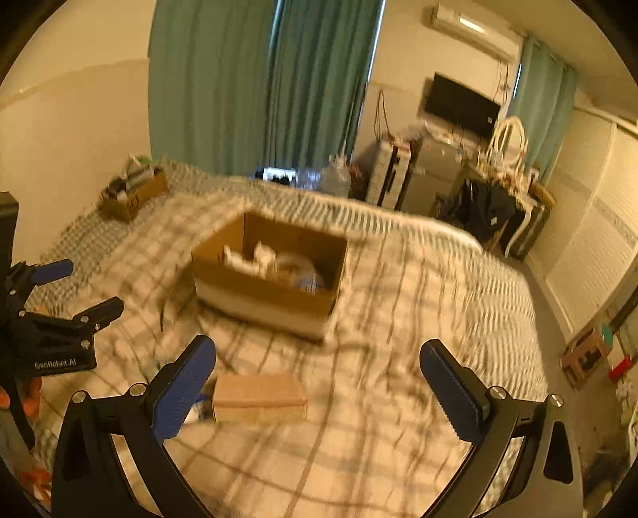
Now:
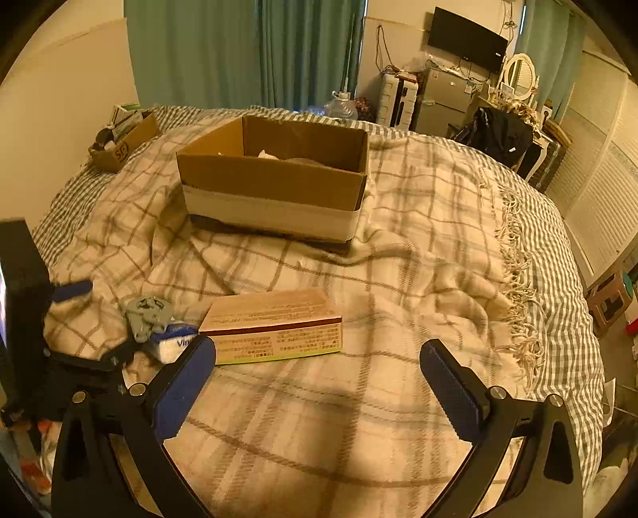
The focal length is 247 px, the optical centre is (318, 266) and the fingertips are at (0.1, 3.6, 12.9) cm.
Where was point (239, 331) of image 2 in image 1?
[237, 403]
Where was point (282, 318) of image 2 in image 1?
[266, 396]
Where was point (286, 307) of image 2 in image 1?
[270, 389]
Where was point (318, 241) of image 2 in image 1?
[298, 334]
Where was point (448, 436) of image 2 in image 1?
[372, 480]
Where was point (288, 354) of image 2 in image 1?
[270, 420]
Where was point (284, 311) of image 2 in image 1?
[268, 391]
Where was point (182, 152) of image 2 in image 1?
[195, 251]
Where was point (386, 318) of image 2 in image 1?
[341, 399]
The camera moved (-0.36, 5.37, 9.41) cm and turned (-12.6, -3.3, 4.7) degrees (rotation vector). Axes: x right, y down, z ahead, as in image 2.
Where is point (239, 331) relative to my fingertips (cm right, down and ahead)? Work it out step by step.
Same point in image 1: (237, 403)
Lens distortion: too large to triangulate
Depth ≈ 15.9 cm
Right of the camera ≈ -5.4 cm
Down from the camera ≈ 4.4 cm
Offset = (right, down, depth) - fingertips = (-5.4, 4.4, 15.9) - (0.1, 3.6, 12.9) = (-5.5, 0.8, 3.0) cm
Between the fingers? no
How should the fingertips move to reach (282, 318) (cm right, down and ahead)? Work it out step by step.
Same point in image 1: (266, 396)
Lens distortion: too large to triangulate
Depth ≈ 17.1 cm
Right of the camera = (x - centre x) * depth / focal length = (282 - 318) * 17.1 / 247 = -2.5 cm
Down from the camera = (y - centre y) * depth / focal length = (318 - 266) * 17.1 / 247 = 3.6 cm
Offset = (right, down, depth) - fingertips = (-2.5, 3.6, 17.1) - (0.1, 3.6, 12.9) = (-2.6, 0.0, 4.2) cm
Between the fingers? no
